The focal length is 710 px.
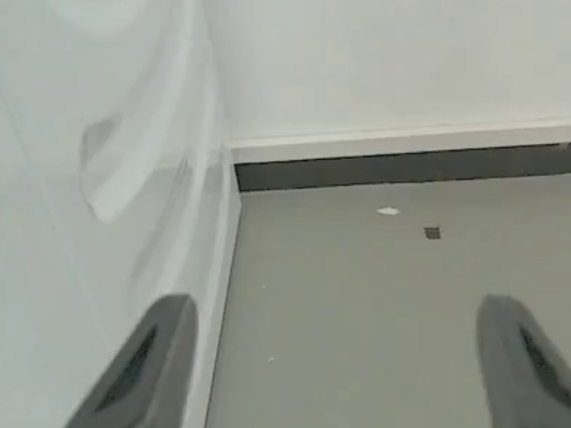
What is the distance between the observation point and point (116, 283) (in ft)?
1.351

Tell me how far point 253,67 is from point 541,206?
0.358 metres

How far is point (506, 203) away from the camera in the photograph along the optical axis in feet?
2.655

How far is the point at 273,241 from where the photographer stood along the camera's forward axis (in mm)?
808

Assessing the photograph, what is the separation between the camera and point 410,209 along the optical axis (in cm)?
82.2

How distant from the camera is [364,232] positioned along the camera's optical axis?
80.2 centimetres

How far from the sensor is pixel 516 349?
9.5cm

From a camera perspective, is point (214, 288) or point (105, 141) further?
point (214, 288)

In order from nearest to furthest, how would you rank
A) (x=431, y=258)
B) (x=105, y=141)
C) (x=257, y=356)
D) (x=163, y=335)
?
(x=163, y=335) < (x=105, y=141) < (x=257, y=356) < (x=431, y=258)

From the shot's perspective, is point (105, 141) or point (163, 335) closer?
point (163, 335)

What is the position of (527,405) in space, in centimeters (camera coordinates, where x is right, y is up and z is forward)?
(3.0, -2.4, 8.6)

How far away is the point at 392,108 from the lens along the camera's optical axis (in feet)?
2.646

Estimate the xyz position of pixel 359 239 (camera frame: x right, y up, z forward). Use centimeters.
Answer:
(8.3, -2.9, 79.0)

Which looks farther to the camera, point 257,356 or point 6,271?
point 257,356

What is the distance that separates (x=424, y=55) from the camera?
77.0cm

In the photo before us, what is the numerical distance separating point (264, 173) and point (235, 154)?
4.5cm

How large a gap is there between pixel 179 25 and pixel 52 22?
0.277 m

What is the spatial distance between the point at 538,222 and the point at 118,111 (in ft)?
1.676

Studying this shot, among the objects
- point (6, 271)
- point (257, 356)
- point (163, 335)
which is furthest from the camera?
point (257, 356)

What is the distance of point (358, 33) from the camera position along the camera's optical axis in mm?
760

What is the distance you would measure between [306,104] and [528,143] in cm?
25.9

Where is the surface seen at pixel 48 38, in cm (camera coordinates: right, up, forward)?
(-11.2, 8.3, 35.2)

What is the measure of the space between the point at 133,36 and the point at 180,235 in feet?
0.529
